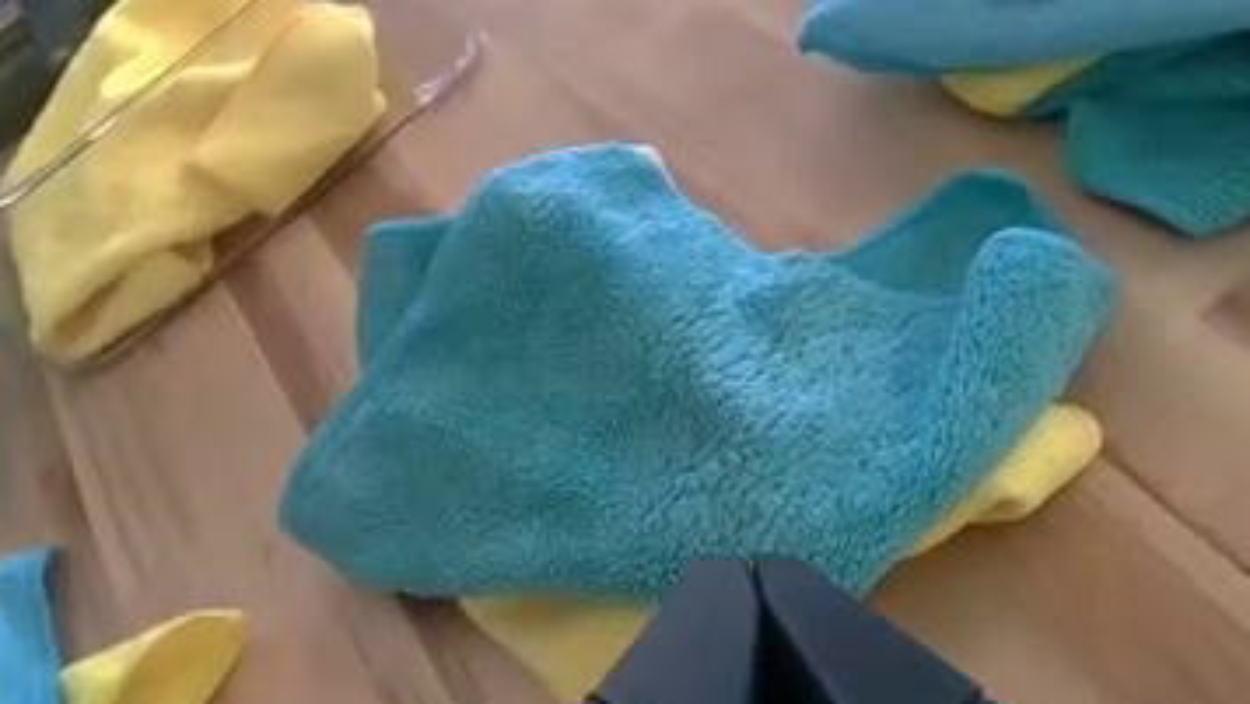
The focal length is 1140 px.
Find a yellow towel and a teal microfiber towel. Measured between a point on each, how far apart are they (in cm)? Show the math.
Yellow towel: at (218, 145), depth ~ 45.4 cm
Teal microfiber towel: at (653, 394), depth ~ 29.1 cm
Offset across the image ~ 20.2 cm
Depth offset = 45.4 - 29.1 = 16.3 cm
Distance = sqrt(offset across the image**2 + depth offset**2) = sqrt(20.2**2 + 16.3**2) = 26.0 cm
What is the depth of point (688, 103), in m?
0.420
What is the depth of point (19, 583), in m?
0.398
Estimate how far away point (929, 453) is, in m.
0.263
